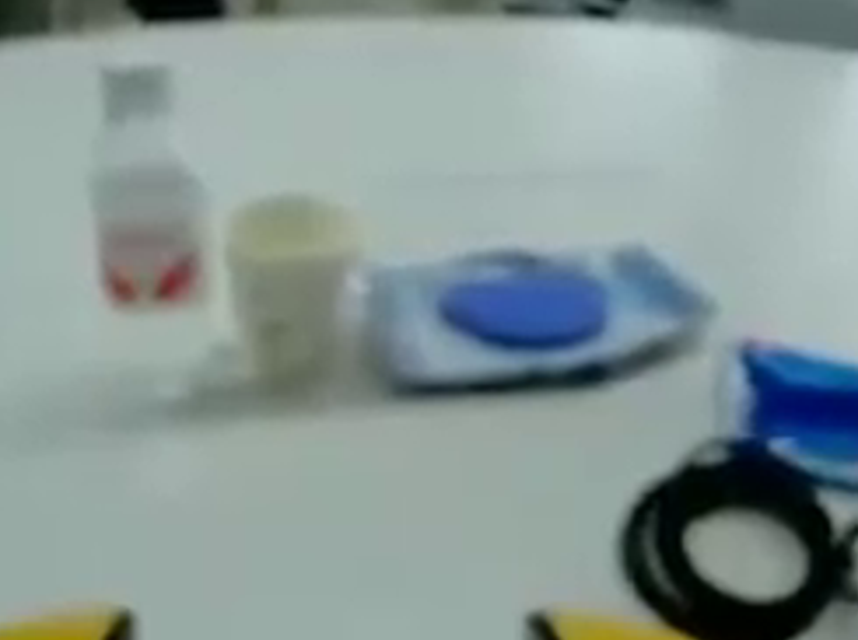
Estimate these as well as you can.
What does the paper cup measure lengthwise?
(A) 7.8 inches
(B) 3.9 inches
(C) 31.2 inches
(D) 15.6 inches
(B)
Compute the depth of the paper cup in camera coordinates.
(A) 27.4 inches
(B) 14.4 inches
(B)
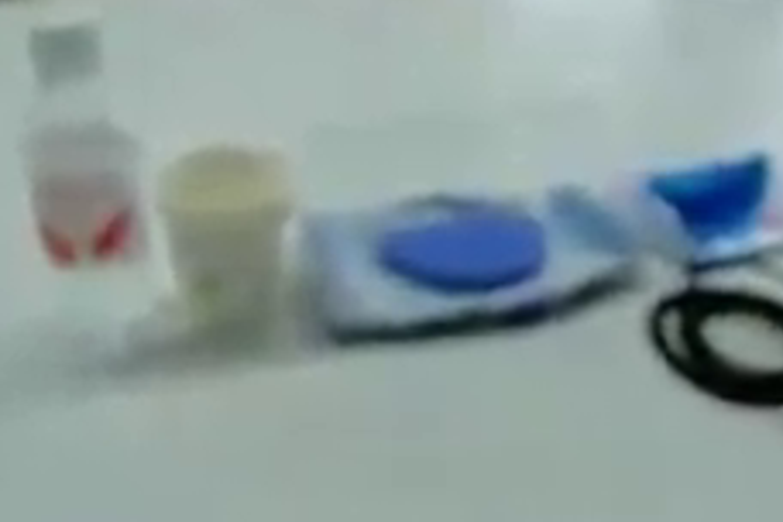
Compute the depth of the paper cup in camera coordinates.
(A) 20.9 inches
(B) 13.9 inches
(B)
